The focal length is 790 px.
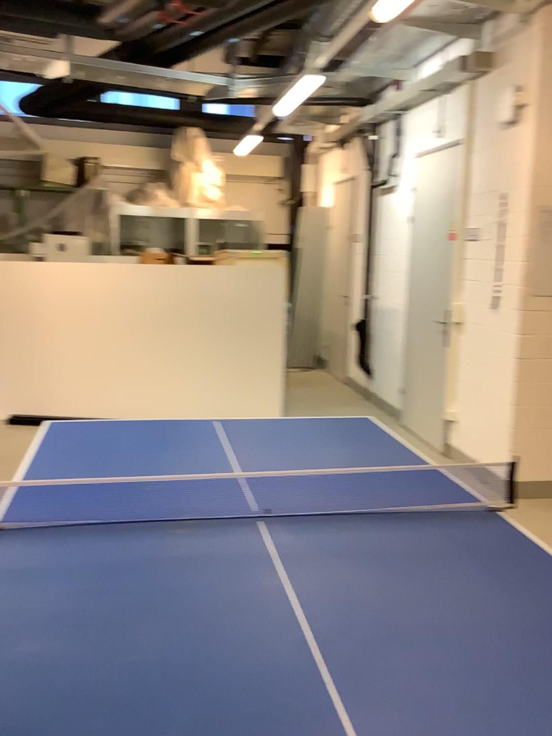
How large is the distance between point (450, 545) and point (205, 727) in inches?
40.3

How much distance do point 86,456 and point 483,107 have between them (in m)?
3.41

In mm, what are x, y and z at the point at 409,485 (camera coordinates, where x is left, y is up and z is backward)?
(-412, -364, -2447)

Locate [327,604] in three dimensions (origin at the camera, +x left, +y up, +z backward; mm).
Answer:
(-117, -533, -1791)

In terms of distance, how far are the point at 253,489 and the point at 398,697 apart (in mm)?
997

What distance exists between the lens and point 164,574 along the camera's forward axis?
1.92m

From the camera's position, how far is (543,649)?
1.62 meters

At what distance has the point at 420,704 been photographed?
55.6 inches

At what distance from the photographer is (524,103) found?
4.72 meters

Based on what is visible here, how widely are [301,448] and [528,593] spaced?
4.31ft

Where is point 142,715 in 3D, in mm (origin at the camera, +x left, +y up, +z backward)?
(227, -590, -1350)

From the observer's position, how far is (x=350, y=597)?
6.01ft

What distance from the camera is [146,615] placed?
1710 mm

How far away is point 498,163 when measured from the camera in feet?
15.8

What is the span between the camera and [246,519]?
2.27 meters

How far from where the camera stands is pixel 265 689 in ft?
4.74
